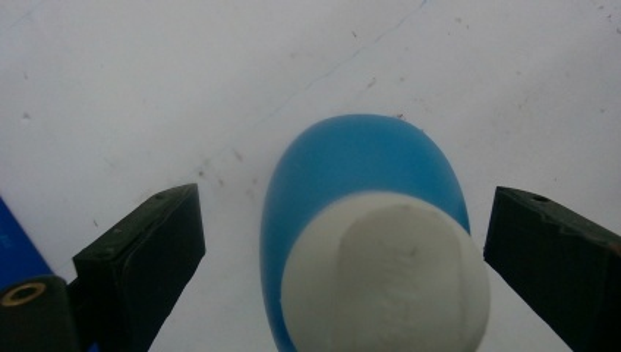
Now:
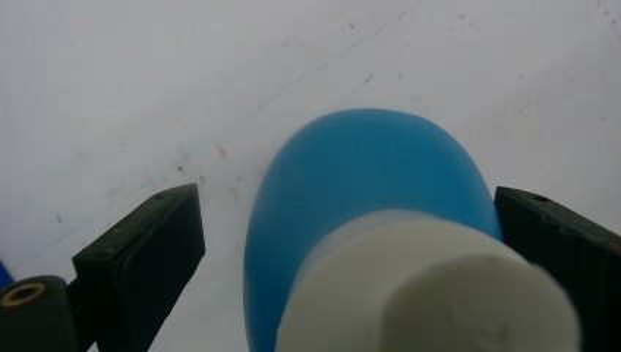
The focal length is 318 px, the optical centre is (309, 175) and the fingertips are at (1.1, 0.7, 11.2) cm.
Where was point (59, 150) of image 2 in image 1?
[93, 160]
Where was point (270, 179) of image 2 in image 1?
[277, 175]
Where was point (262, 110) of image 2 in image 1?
[274, 117]
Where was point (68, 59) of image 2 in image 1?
[97, 78]
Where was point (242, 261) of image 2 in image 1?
[258, 251]
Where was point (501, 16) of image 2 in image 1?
[497, 17]
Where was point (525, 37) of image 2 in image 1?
[521, 36]
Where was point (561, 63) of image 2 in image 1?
[558, 59]
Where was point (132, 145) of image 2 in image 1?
[157, 154]
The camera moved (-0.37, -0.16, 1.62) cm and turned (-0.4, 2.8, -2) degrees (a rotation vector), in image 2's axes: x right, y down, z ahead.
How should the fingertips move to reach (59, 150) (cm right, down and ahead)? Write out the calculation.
In image 1: (93, 160)
Lens distortion: small, but there's too little parallax to triangulate reliably
Estimated depth ≈ 22.1 cm
Right of the camera ≈ -17.6 cm
Down from the camera ≈ -1.8 cm
From the fingertips = (right, down, depth) − fingertips = (-17.6, -1.8, 22.1) − (1.1, 0.7, 11.2) = (-18.7, -2.5, 10.9) cm
Between the fingers? no
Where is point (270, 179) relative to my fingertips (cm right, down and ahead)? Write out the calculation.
In image 1: (277, 175)
Lens distortion: small
Corrected for the turn = (277, 175) rotated by (0.4, -2.8, 2) degrees = (261, 171)
Parallax in x = 261 − 270 = -9 px, too small to triangulate
Estimated depth ≈ 20.8 cm
Right of the camera = (x − centre x) × depth ÷ focal length = (270 − 309) × 20.8 ÷ 318 = -2.6 cm
Down from the camera = (y − centre y) × depth ÷ focal length = (179 − 175) × 20.8 ÷ 318 = 0.3 cm
From the fingertips = (right, down, depth) − fingertips = (-2.6, 0.3, 20.8) − (1.1, 0.7, 11.2) = (-3.7, -0.4, 9.6) cm
Between the fingers? no
